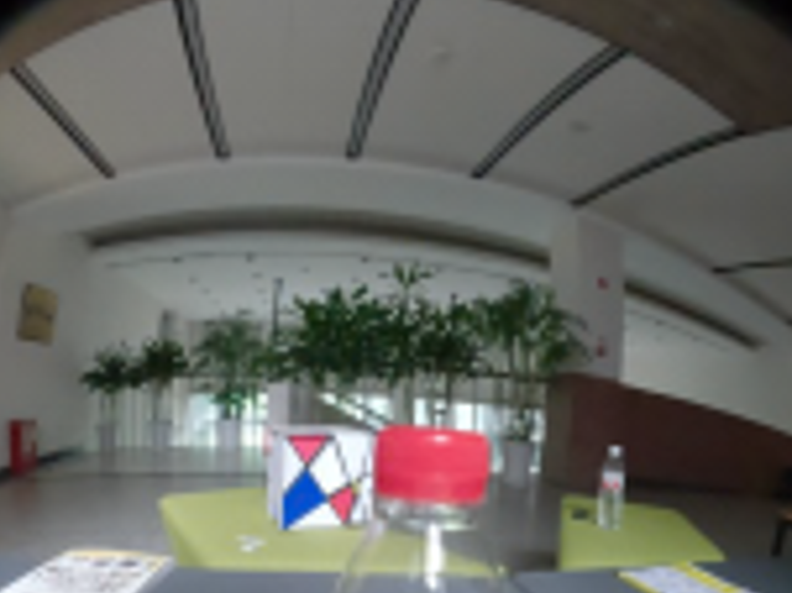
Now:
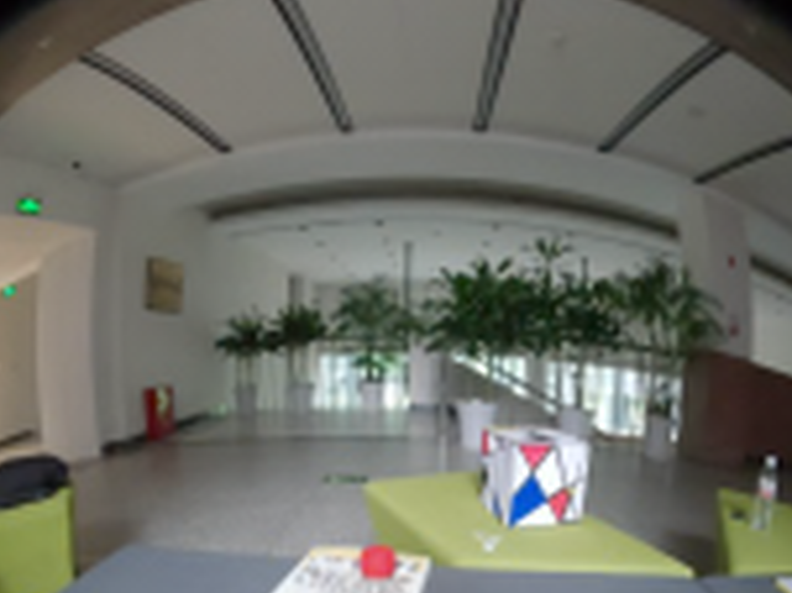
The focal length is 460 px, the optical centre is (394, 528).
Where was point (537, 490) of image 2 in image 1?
[315, 488]
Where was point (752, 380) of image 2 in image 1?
[621, 401]
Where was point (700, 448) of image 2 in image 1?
[563, 472]
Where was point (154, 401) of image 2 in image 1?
[19, 435]
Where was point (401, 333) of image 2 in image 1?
[261, 369]
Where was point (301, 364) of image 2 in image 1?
[162, 401]
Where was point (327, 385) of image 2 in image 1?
[187, 422]
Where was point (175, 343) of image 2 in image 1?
[43, 375]
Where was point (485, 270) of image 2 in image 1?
[337, 296]
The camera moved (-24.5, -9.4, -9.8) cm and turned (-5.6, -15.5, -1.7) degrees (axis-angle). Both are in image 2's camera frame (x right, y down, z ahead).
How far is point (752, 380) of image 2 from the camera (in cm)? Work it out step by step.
Same point in image 1: (621, 401)
Lens distortion: too large to triangulate
Depth ≈ 355.3 cm
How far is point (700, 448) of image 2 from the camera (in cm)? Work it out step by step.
Same point in image 1: (563, 472)
Lens distortion: too large to triangulate
Depth ≈ 395.8 cm
